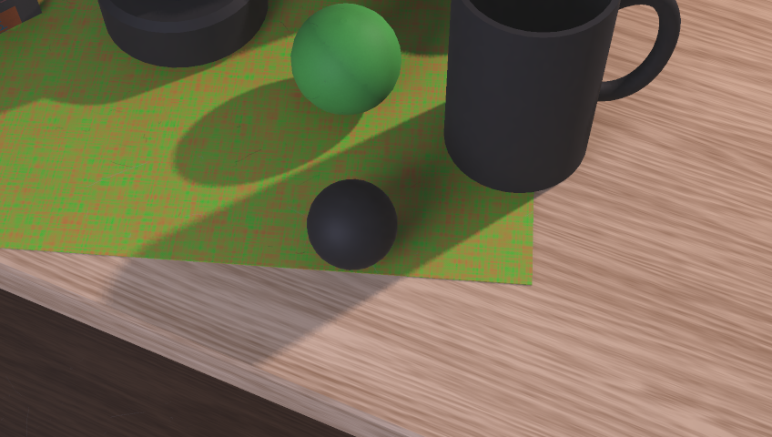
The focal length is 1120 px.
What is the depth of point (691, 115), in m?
0.59
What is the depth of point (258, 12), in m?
0.61
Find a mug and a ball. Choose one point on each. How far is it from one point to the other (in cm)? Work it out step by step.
Mug: pixel (535, 84), depth ≈ 49.4 cm
Ball: pixel (351, 224), depth ≈ 50.7 cm
Difference across the image ≈ 10.2 cm
Depth difference = 50.7 - 49.4 = 1.3 cm
Straight-line distance = √(difference across the image² + depth difference²) = √(10.2² + 1.3²) = 10.3 cm
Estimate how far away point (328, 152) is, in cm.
57.9
